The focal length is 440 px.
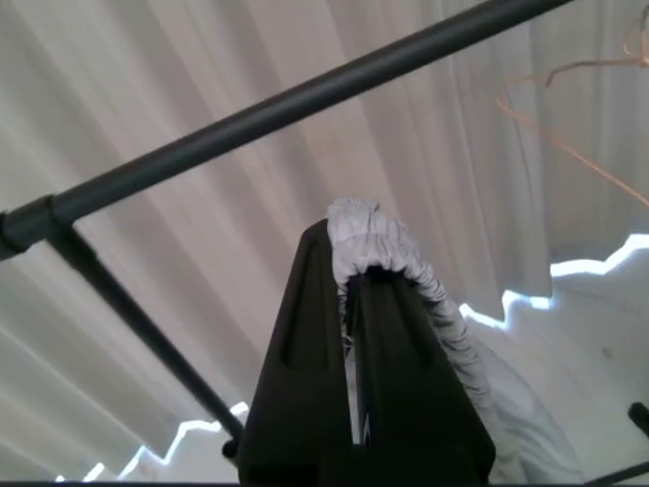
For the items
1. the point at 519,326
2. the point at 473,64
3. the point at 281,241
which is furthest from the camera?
the point at 519,326

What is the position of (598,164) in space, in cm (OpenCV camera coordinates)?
(74.2, -21.5, 122.5)

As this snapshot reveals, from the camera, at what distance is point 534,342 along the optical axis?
1.34 meters

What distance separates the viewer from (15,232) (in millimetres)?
339

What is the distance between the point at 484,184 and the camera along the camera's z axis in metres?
1.18

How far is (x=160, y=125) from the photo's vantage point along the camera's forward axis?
915 millimetres

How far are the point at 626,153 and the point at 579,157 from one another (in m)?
0.16

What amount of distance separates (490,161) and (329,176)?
0.42 meters

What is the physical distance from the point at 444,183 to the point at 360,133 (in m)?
0.28

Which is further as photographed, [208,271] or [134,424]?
[134,424]

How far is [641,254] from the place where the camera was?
56.80 inches

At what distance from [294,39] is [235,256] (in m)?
0.56

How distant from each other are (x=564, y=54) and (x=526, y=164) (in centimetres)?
26.1

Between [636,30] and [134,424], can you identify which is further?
[134,424]

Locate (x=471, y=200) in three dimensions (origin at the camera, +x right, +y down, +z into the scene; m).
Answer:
(0.390, -0.114, 1.192)

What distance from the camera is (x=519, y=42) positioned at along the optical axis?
0.97 metres

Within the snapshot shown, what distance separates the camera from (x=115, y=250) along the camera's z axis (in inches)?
41.67

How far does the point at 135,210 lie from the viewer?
1.02 meters

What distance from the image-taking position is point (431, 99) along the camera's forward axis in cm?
102.0

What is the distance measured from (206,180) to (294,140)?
0.745 ft

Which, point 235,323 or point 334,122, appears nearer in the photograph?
point 334,122

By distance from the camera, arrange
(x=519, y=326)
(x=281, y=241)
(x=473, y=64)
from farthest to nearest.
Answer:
(x=519, y=326) → (x=281, y=241) → (x=473, y=64)

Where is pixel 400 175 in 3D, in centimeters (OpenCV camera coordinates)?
(19.2, -17.5, 112.8)
